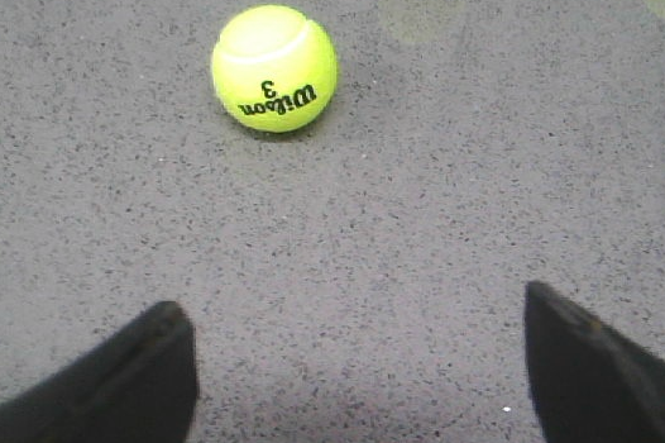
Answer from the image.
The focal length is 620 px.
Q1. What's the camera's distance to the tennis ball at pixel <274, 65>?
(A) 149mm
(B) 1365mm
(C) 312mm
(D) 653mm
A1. C

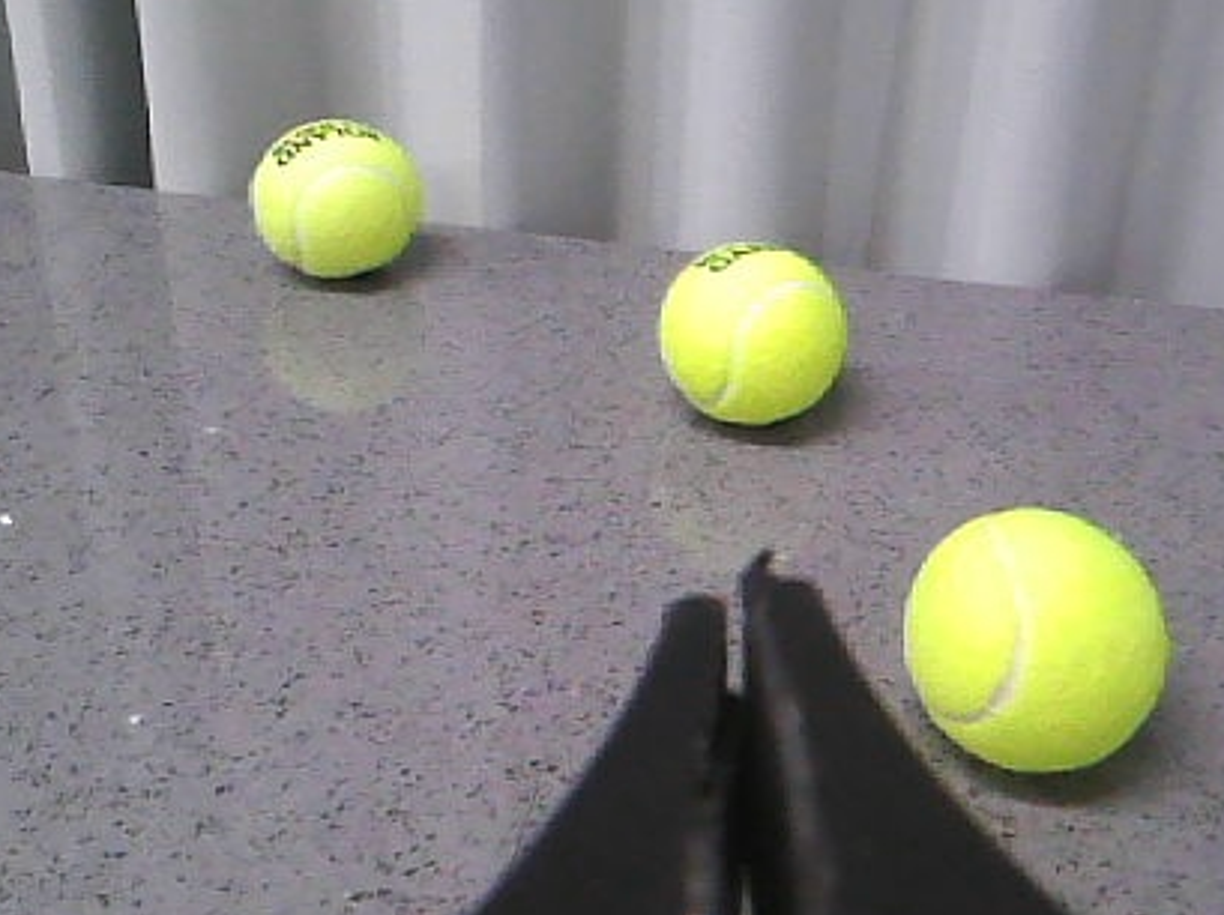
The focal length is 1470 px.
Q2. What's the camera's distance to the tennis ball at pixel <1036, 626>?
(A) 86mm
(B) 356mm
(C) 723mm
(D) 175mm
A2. B

